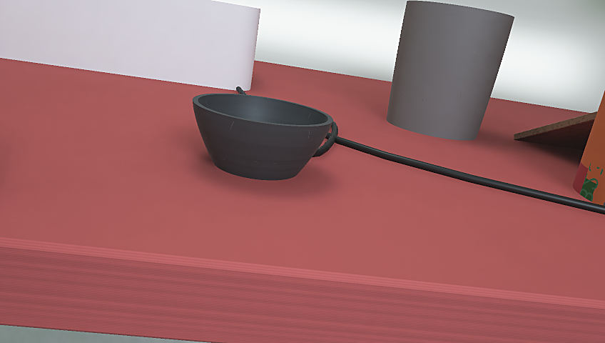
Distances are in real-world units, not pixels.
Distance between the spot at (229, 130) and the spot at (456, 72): 23.7 cm
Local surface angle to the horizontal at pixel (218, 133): 69°
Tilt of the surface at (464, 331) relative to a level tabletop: 90°
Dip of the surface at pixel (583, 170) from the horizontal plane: 90°
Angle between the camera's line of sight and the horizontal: 17°
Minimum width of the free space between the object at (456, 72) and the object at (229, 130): 16.4 cm
